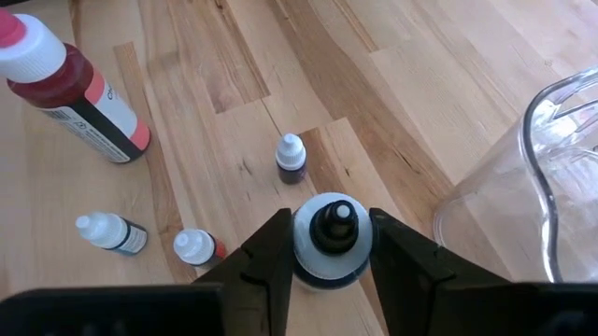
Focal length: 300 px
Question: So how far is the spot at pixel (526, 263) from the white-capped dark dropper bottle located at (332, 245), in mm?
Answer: Straight line: 166 mm.

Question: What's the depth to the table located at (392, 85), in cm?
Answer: It's roughly 23.6 cm from the lens.

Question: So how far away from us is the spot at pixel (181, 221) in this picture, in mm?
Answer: The spot at pixel (181, 221) sits about 192 mm away.

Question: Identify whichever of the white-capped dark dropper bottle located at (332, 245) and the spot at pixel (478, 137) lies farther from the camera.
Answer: The spot at pixel (478, 137), I'd say.

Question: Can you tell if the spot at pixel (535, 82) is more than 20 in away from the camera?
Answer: Nope.

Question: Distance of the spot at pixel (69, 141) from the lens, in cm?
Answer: I'd estimate 21.1 cm.

